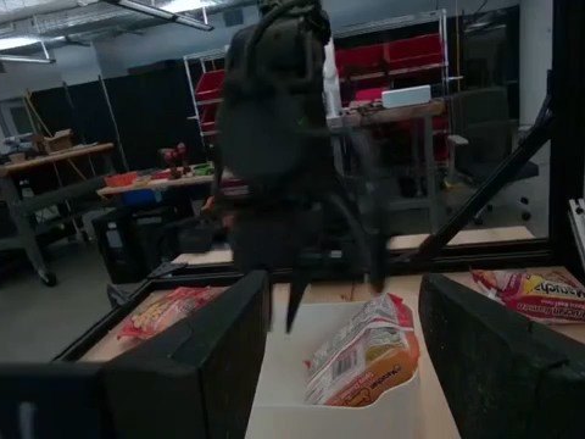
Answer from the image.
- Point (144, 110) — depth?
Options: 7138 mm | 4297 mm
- 4297 mm
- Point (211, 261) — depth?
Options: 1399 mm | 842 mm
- 842 mm
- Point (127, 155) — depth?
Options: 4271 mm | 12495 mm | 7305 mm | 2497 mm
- 4271 mm
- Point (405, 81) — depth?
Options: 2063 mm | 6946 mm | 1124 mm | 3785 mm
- 3785 mm
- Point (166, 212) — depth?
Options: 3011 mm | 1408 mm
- 3011 mm
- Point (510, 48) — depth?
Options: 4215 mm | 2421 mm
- 4215 mm
